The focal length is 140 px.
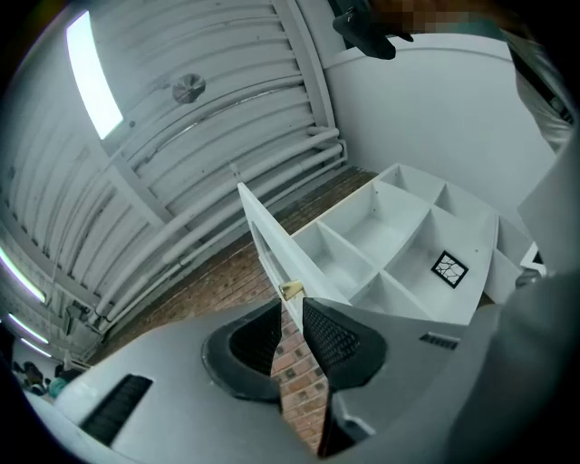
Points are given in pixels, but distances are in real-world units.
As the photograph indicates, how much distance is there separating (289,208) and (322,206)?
11.43 inches

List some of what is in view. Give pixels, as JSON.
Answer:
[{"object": "brass-coloured knob", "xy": [292, 290]}]

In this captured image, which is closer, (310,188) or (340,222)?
(340,222)

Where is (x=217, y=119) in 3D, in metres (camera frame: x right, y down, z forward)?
(-0.617, -0.944, 0.869)

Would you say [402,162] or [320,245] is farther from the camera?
[402,162]

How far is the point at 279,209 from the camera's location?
4.098 ft

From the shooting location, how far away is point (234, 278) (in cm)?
88.8

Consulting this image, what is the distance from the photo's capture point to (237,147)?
1077mm

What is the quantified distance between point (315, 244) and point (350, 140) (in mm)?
1257

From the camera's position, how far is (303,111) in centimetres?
114.9

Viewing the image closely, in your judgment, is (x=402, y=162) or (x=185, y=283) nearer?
(x=402, y=162)

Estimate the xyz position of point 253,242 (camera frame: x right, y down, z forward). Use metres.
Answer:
(-0.302, 0.085, 1.075)

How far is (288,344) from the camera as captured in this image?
0.534 metres

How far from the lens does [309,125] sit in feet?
4.200

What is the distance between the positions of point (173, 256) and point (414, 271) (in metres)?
1.560

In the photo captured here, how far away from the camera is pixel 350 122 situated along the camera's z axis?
105.6 cm

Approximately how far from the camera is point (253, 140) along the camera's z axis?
3.631 feet

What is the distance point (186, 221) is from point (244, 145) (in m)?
0.829
